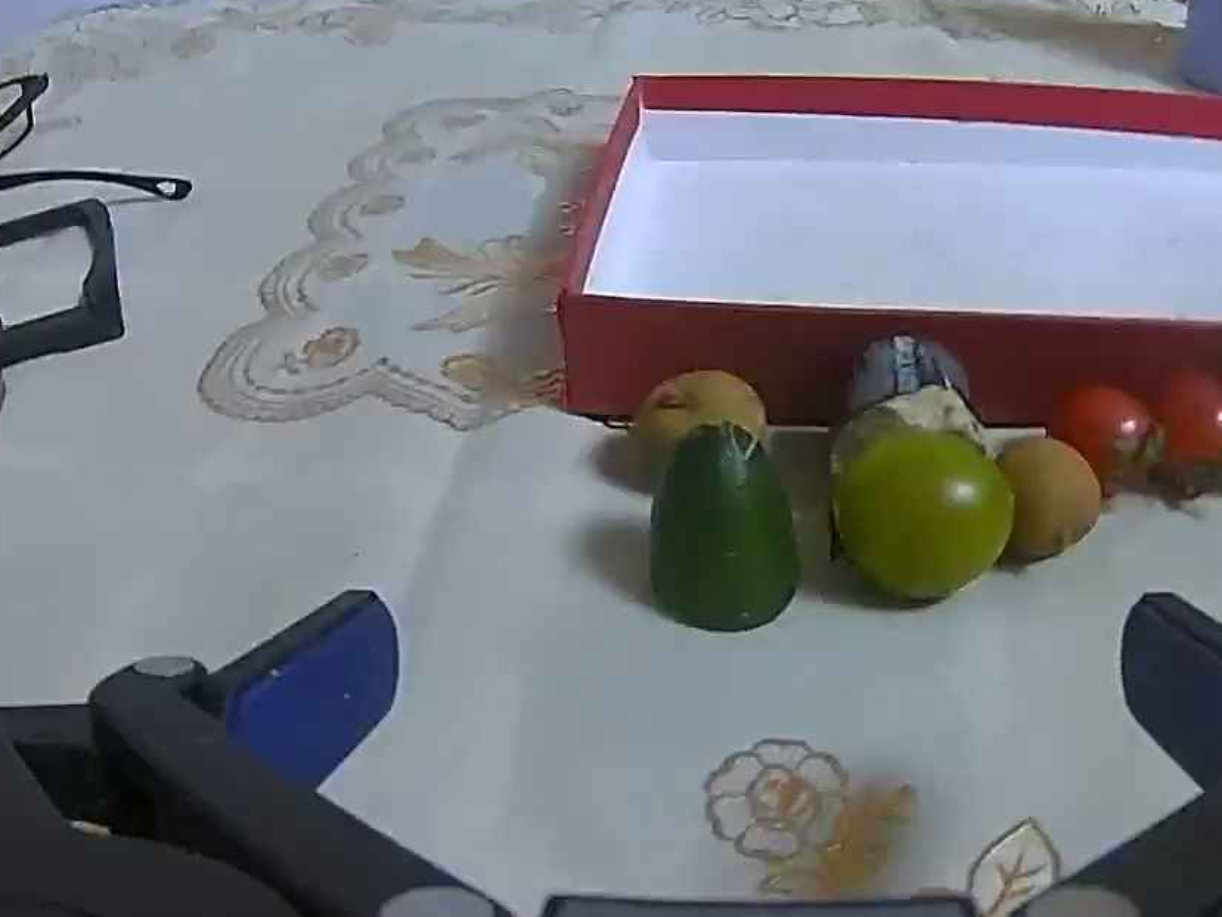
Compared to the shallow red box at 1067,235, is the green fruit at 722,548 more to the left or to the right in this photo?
left
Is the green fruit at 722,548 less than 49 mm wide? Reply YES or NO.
YES.
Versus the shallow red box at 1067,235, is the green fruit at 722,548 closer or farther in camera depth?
closer
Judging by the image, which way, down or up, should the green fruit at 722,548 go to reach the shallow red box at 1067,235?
up
